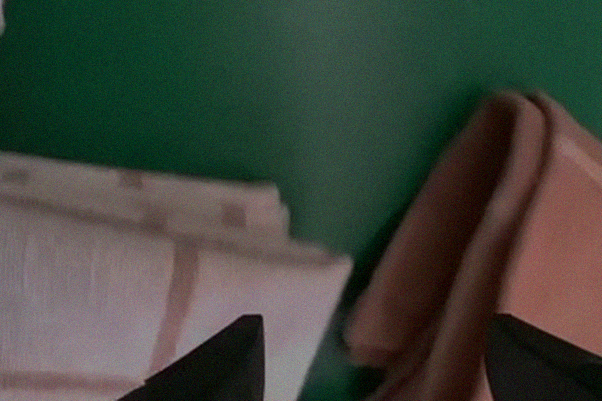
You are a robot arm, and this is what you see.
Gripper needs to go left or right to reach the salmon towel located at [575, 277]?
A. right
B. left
A
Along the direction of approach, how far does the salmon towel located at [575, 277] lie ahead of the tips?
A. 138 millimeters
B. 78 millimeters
B
